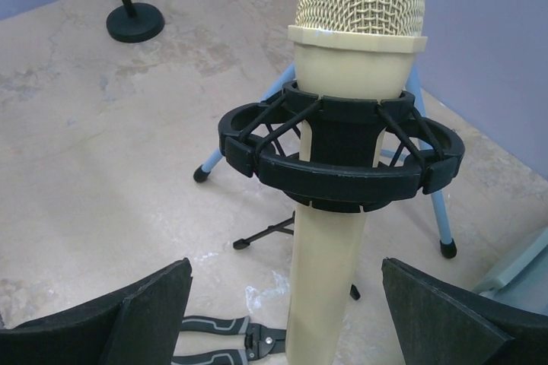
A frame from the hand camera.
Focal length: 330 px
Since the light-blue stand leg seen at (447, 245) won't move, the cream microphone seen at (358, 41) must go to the right in the image to meet it.
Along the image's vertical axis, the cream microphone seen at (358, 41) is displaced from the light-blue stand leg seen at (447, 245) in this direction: up.
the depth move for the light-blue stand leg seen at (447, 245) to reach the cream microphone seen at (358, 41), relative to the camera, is closer
